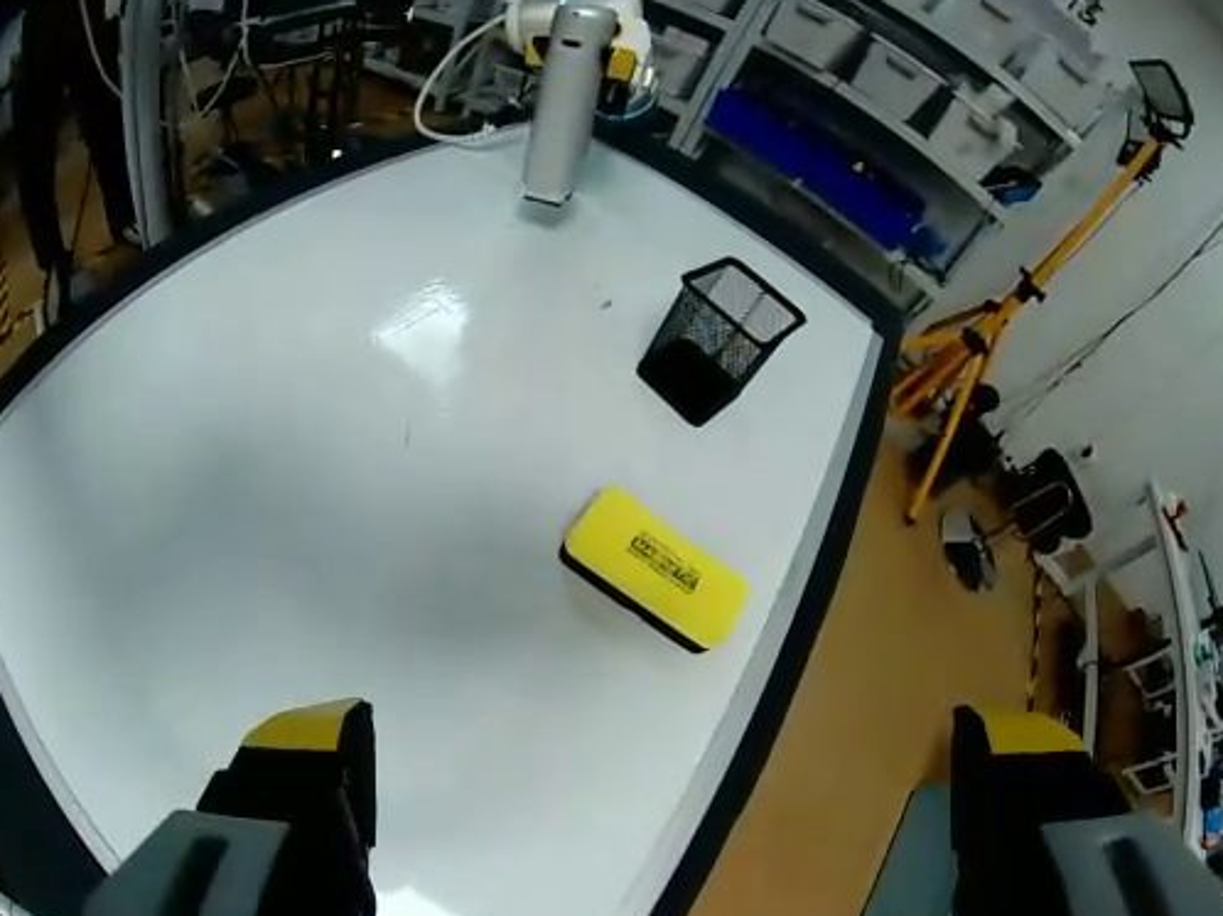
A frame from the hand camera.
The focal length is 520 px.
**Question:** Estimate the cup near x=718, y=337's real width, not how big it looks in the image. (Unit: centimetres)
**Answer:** 7.7cm

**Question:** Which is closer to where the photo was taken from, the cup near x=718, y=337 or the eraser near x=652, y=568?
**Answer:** the eraser

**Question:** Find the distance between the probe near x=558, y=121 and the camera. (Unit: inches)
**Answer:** 13.3in

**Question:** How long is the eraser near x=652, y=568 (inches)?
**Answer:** 4.4in

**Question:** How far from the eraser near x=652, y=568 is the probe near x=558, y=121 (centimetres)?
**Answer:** 35.4cm

